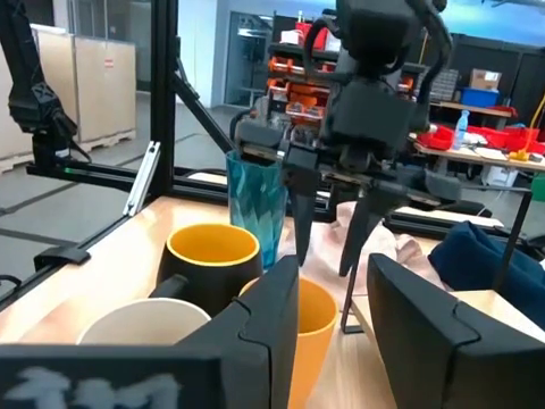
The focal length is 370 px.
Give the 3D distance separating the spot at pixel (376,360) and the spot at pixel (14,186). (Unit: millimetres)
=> 3232mm
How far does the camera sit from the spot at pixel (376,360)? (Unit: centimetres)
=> 37.4cm
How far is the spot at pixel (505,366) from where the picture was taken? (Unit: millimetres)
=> 44mm
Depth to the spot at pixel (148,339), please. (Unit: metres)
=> 0.260m
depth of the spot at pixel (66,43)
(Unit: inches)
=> 127.6in
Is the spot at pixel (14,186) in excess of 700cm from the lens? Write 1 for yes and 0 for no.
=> 0
